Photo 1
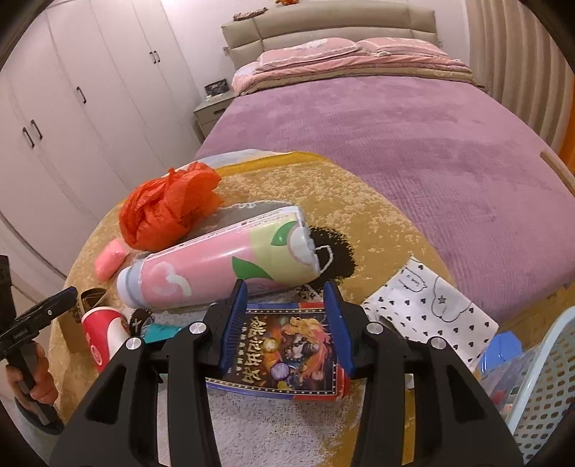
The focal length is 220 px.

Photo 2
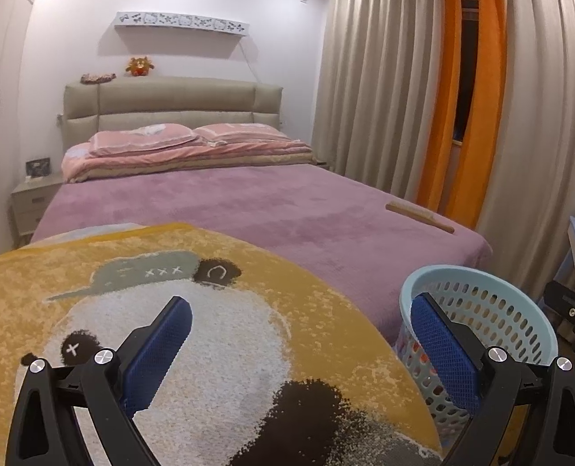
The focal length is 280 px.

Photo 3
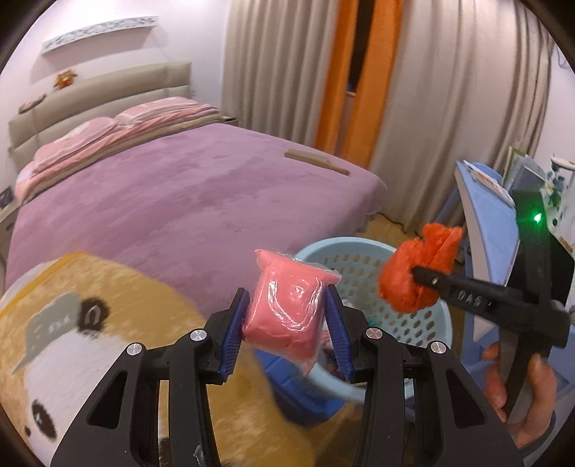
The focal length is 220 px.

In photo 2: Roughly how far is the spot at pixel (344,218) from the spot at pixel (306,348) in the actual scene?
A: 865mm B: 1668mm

A

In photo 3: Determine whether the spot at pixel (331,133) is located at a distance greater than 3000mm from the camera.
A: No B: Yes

A

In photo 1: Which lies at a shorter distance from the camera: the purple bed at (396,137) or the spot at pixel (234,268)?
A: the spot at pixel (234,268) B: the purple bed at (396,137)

A

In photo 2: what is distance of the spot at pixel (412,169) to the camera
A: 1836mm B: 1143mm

A

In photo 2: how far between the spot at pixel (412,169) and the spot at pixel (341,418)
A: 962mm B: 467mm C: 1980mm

C

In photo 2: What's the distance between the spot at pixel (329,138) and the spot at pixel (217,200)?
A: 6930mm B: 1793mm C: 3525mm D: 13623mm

B

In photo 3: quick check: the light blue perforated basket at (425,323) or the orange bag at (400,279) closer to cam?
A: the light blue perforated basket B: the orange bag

B

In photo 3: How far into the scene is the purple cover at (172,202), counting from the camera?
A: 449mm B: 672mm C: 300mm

B

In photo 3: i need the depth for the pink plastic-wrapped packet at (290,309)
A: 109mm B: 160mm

A

